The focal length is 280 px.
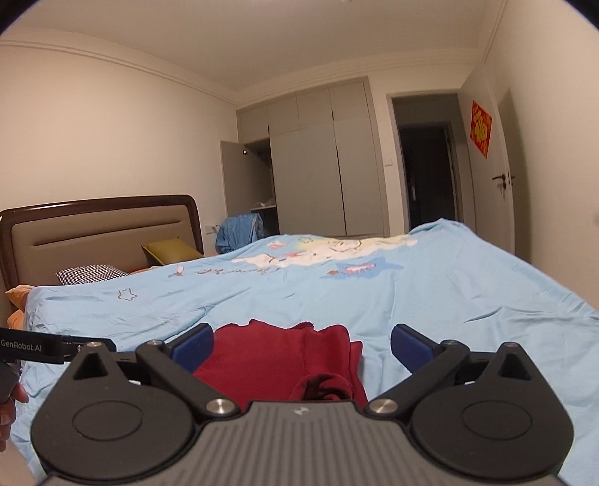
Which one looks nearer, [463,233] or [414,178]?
[463,233]

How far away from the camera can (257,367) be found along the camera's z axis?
1.151 ft

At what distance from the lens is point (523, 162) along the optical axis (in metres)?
1.88

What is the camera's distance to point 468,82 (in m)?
1.94

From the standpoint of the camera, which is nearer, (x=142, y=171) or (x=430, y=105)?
(x=142, y=171)

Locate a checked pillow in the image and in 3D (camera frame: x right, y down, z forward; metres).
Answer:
(90, 273), at (-1.212, 0.087, 1.232)

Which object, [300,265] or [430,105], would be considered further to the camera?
[430,105]

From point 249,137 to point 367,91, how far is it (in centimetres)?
161.2

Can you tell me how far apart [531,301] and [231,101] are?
383.0 cm

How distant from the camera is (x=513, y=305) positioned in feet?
1.37

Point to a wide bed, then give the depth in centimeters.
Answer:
(374, 299), 63.5 centimeters

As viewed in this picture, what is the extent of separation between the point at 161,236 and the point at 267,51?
7.260 ft

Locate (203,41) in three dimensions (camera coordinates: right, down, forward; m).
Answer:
(-0.983, -2.113, 1.958)

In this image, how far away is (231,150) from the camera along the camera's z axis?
3.27 metres

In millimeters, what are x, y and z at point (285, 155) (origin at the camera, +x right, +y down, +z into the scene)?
(-229, -1244, 3211)

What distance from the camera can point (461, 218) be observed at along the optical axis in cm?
379.3

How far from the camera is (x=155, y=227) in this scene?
2.02 meters

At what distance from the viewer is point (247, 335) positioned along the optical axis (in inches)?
17.26

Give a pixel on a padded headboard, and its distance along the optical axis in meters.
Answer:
[101, 232], 1.565 meters

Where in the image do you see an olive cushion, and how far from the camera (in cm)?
(172, 251), 193.7 cm

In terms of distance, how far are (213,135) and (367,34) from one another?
2.10 m
